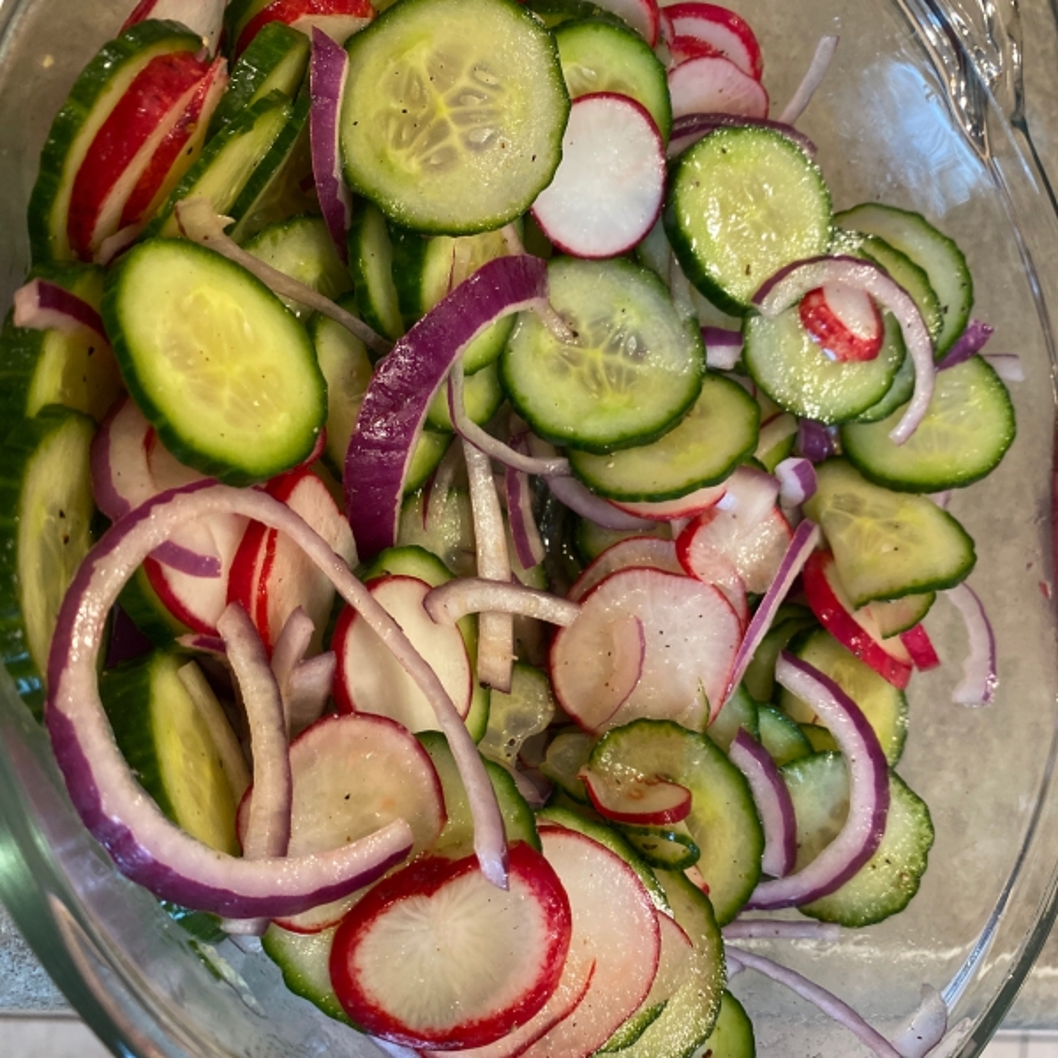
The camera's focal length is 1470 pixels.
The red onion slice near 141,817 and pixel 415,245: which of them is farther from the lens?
pixel 415,245
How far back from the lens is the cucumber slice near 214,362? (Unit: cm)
25.5
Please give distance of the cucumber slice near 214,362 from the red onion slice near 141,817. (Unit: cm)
7.8
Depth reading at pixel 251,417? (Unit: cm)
25.7
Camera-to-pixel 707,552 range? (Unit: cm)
32.0
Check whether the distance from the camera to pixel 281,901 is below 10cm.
no
